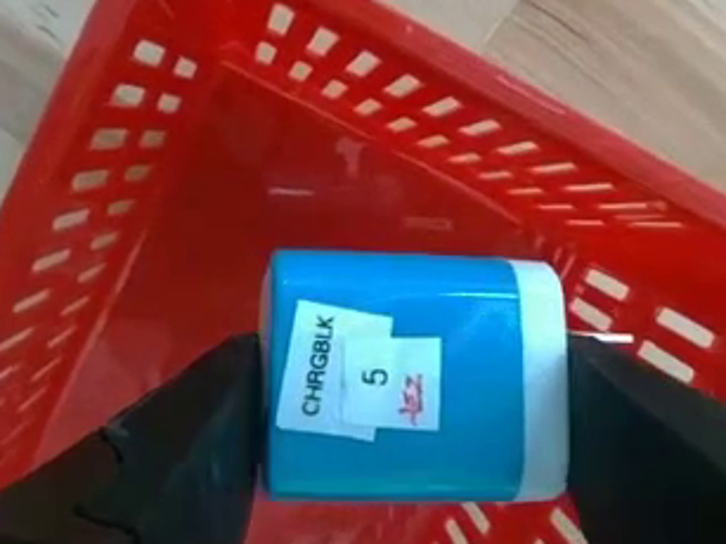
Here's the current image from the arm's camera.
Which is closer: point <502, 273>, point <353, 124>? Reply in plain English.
The closer one is point <502, 273>.

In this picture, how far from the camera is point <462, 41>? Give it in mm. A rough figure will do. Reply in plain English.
160 millimeters or so.

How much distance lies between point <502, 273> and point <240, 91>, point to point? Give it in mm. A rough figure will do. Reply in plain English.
~78 millimeters

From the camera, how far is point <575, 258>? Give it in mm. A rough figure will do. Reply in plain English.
170 millimeters.

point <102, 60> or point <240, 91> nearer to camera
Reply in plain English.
That's point <102, 60>.

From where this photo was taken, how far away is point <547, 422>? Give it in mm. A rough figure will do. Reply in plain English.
Approximately 96 millimeters.

